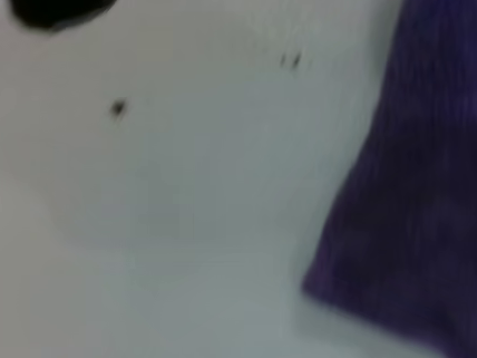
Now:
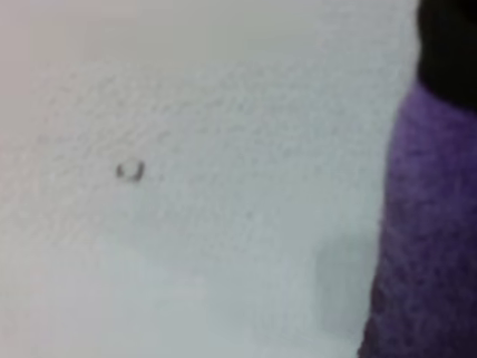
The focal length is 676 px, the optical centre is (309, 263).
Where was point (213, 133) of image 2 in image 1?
[323, 76]
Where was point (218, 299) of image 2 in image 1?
[295, 204]
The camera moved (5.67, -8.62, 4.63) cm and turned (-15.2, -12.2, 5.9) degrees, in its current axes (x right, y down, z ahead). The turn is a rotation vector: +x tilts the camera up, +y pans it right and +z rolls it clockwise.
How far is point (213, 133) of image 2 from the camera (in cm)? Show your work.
In image 1: (323, 76)
Lens distortion: small
Corrected for the turn = (323, 76) rotated by (15.2, 12.2, -5.9) degrees = (449, -155)
Parallax in y = -155 - 133 = -288 px
Pixels from centre = -155 - 263 = -418 px
Depth = (focal length × move down - pixels from centre × move ahead) / parallax = (676 × (-8.62) - (-418) × 4.63) / (-288) = (-5827.12 - (-1935.34)) / (-288) = -3891.78 / (-288) = 13.5 cm
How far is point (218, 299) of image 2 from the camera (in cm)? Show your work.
In image 1: (295, 204)
Lens distortion: small
Corrected for the turn = (295, 204) rotated by (15.2, 12.2, -5.9) degrees = (428, 5)
Parallax in y = 5 - 299 = -294 px
Pixels from centre = 5 - 263 = -258 px
Depth = (focal length × move down - pixels from centre × move ahead) / parallax = (676 × (-8.62) - (-258) × 4.63) / (-294) = (-5827.12 - (-1194.54)) / (-294) = -4632.58 / (-294) = 15.8 cm
